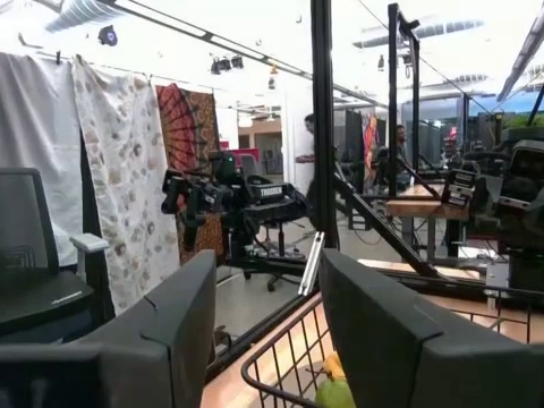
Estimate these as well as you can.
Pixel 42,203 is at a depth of 1.8 m.
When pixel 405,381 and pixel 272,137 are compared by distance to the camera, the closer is pixel 405,381.
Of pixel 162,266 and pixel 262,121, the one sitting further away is pixel 262,121.
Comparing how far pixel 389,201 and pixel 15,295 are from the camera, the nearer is pixel 15,295.
